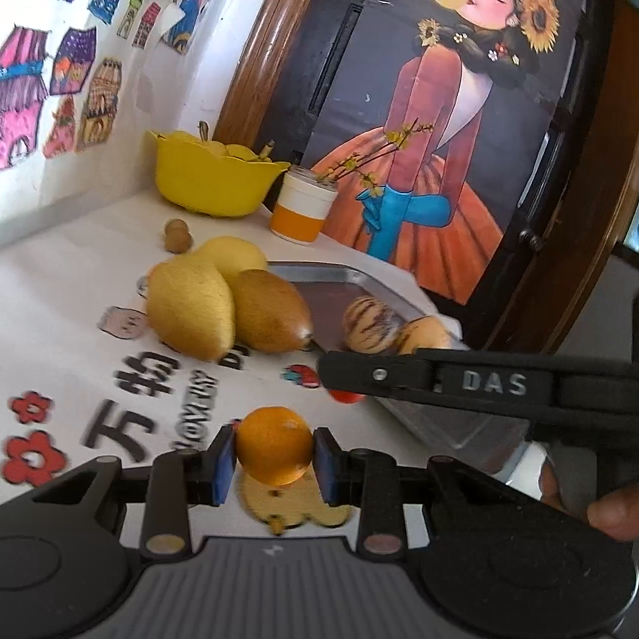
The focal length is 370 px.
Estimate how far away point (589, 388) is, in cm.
8.5
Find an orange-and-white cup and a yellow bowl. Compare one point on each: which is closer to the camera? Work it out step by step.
Orange-and-white cup: pixel (305, 199), depth: about 49.4 cm
Yellow bowl: pixel (194, 174), depth: about 43.6 cm
Comparison: 43.6 < 49.4
Closer to the camera: yellow bowl
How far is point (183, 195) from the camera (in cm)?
46.2
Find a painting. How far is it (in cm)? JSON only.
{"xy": [5, 116], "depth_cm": 16.8}
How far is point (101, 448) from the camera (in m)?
0.147
